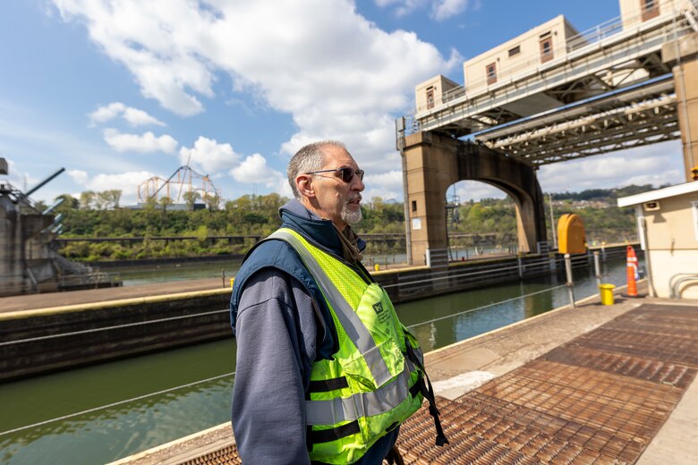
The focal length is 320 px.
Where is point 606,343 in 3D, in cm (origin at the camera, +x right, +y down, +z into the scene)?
(443, 192, 554)

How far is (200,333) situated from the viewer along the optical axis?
33.2ft

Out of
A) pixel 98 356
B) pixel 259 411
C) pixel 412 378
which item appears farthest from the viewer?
pixel 98 356

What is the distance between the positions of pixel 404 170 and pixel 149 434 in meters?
17.3

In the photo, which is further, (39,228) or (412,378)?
(39,228)

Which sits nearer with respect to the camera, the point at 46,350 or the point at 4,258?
the point at 46,350

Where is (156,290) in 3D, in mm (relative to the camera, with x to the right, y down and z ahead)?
(-7528, 2253, 12547)

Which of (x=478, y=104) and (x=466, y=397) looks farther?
(x=478, y=104)

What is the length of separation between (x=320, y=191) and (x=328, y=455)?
105 centimetres

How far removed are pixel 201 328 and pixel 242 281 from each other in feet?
34.1

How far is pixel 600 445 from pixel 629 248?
969 centimetres

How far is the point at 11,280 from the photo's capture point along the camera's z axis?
15.8 metres

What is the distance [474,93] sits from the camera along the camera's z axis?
55.3 feet

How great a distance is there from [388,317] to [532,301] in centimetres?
1697

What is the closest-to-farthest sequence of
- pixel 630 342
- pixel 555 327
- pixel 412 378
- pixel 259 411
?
1. pixel 259 411
2. pixel 412 378
3. pixel 630 342
4. pixel 555 327

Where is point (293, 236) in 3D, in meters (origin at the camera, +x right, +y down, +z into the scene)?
(-0.23, 0.02, 1.32)

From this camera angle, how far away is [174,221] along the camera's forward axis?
3034 inches

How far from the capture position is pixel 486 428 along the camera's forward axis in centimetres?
325

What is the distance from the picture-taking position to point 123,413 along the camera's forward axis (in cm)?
611

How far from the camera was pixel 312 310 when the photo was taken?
1117mm

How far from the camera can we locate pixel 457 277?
62.8 ft

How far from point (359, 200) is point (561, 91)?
61.2 ft

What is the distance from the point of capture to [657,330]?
6.11 meters
